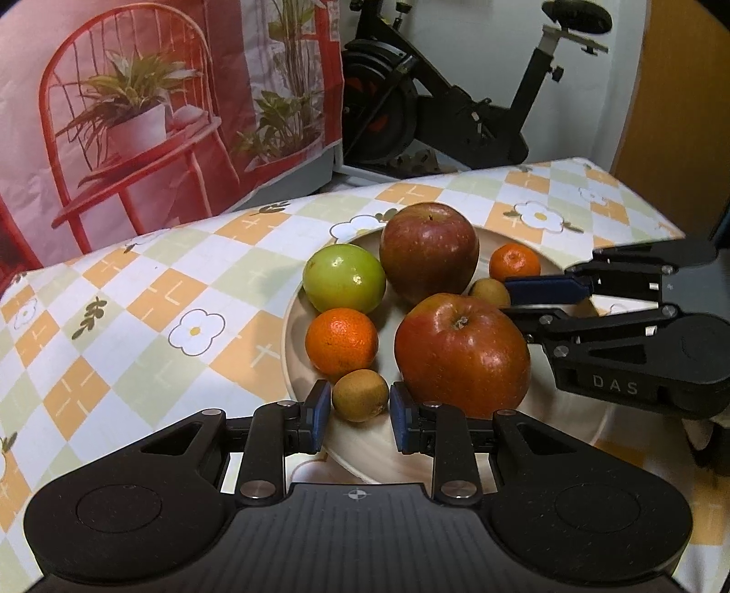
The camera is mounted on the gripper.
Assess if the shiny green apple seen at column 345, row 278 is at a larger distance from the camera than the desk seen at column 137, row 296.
no
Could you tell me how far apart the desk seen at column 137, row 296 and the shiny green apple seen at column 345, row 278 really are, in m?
around 0.188 meters
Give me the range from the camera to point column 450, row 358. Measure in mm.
around 134 millimeters
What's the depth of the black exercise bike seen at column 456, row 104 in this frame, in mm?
around 847 millimeters
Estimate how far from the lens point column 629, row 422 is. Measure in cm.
around 15.6 centimeters
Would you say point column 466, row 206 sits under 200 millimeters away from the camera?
no
